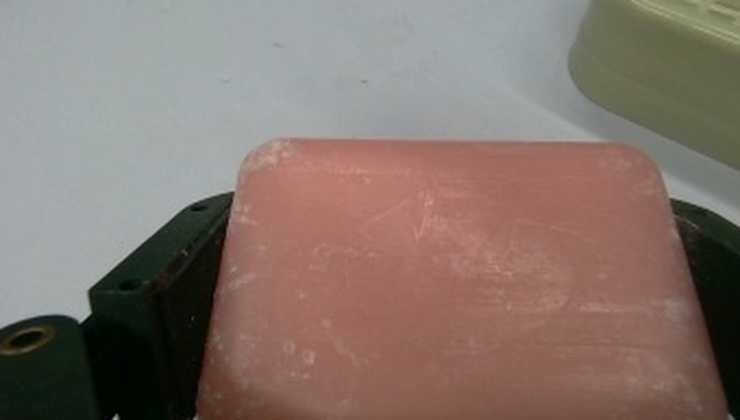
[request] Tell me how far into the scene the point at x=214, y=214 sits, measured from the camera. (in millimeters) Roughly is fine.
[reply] 85 millimeters.
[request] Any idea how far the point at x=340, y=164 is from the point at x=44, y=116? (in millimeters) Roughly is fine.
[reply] 139 millimeters.
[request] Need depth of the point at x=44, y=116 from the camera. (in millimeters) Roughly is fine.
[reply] 166 millimeters.
